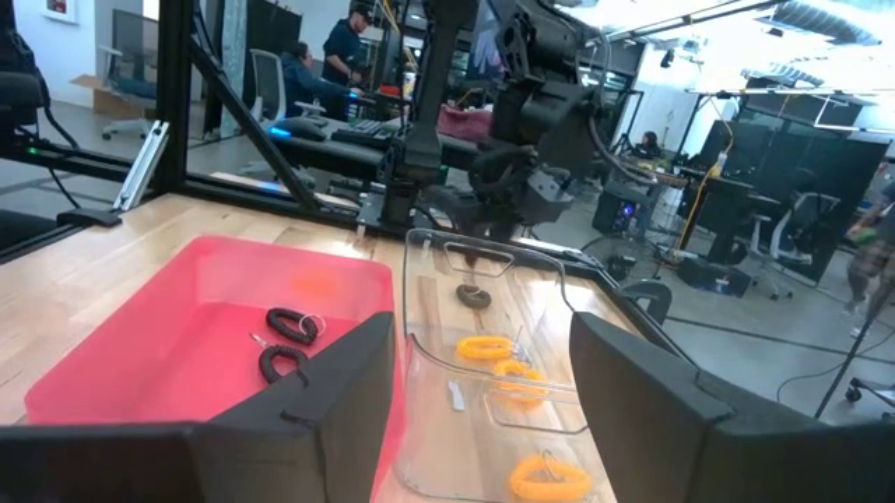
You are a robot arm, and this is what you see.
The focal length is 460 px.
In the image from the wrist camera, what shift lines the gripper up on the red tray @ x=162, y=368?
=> 22.7 cm left, 14.6 cm down.
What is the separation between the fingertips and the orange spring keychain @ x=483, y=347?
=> 37.8 cm.
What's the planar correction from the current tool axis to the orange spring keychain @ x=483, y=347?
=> 2.6 cm right, 20.4 cm down.
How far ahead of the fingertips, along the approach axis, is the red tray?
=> 19.3 cm.
